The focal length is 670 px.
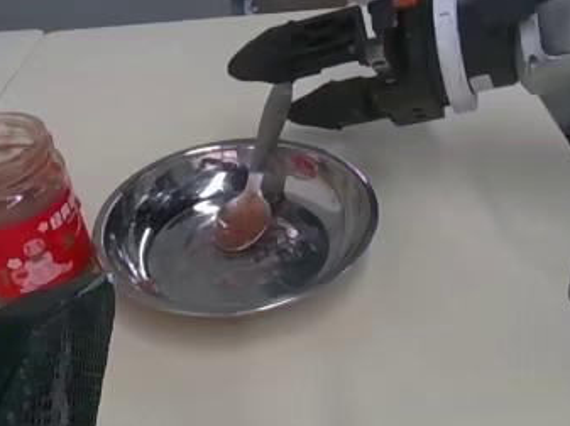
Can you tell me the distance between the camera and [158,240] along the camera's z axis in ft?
1.14

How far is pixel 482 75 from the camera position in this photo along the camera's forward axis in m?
0.32

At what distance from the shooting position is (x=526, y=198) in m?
0.36

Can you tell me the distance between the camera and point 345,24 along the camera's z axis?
12.77 inches

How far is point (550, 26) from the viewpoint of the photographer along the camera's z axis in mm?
304

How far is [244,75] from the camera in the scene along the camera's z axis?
1.141 ft

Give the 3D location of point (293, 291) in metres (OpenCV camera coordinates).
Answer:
(0.004, 0.034, 0.290)

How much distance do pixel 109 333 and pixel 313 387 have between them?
18.2 cm

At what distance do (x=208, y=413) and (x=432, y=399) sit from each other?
88 mm

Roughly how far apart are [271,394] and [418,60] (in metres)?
0.17

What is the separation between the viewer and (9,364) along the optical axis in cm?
6.7

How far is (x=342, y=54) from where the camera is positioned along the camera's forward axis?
0.33 m

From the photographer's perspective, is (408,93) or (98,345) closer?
(98,345)

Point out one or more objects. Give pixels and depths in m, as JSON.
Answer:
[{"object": "spoon", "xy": [252, 186], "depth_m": 0.357}, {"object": "jam", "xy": [5, 207], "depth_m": 0.290}, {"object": "steel dish", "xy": [334, 229], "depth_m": 0.335}]

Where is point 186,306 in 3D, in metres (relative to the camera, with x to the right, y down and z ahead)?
(-0.042, 0.041, 0.289)

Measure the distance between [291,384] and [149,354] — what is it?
0.07 m

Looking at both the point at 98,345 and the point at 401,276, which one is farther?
the point at 401,276

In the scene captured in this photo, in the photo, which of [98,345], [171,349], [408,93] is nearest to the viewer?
[98,345]
